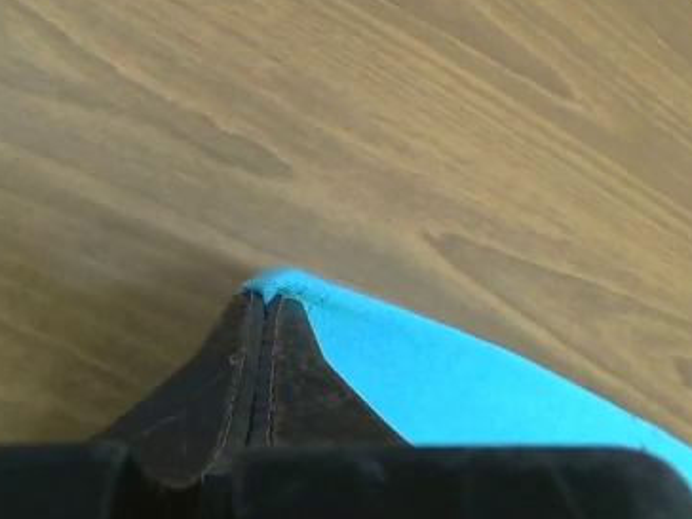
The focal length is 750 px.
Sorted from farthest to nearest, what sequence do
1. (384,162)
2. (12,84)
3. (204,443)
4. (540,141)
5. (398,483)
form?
(540,141) → (384,162) → (12,84) → (204,443) → (398,483)

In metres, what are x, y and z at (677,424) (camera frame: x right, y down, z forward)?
(0.125, 0.062, 0.292)

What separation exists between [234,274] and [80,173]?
0.163 ft

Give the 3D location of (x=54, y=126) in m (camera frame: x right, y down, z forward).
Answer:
(-0.074, -0.034, 0.184)

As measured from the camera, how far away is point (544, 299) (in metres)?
0.261

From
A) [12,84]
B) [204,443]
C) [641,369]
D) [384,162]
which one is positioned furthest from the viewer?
[641,369]

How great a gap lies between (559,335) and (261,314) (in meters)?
0.161

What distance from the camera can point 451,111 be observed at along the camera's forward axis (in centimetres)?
24.3

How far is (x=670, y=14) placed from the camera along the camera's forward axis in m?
0.294

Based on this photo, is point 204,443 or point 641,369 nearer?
point 204,443

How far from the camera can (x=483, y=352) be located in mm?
245

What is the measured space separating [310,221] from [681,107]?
168 millimetres

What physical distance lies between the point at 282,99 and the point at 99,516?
18.8 centimetres

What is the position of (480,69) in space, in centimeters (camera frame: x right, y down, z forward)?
(4.4, -6.3, 24.9)

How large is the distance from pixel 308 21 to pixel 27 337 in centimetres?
11.9

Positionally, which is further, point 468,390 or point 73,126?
point 468,390

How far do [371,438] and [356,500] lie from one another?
47mm

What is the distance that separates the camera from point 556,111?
264mm

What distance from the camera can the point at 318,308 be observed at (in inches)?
8.58

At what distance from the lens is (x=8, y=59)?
0.179 m

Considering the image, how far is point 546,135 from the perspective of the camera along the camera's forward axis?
26.2 centimetres

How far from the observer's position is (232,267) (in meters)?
0.207

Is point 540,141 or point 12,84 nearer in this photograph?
point 12,84
